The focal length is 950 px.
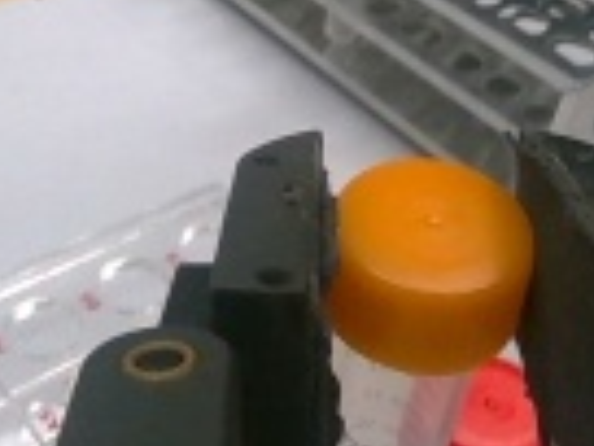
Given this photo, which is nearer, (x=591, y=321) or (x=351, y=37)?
(x=591, y=321)

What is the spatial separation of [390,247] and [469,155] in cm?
28.1

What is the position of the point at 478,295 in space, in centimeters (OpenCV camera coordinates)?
(1.8, 0.7, 9.6)

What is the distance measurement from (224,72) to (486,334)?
1.132ft

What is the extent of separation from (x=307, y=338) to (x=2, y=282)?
0.160 meters

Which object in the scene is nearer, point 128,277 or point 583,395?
point 583,395

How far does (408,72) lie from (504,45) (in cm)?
6.5

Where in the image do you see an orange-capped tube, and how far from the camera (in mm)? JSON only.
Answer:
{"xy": [412, 312], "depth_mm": 96}

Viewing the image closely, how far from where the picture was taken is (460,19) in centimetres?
34.9

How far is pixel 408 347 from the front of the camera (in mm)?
98

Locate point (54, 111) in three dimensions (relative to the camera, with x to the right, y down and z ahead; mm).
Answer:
(-100, -47, 396)

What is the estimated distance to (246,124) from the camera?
403 millimetres

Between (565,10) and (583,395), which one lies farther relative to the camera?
(565,10)

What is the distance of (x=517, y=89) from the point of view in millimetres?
343

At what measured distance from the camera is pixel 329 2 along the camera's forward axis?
407 millimetres

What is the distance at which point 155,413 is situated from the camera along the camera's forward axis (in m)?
0.067

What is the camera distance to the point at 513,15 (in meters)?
0.350

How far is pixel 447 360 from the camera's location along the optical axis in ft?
0.325
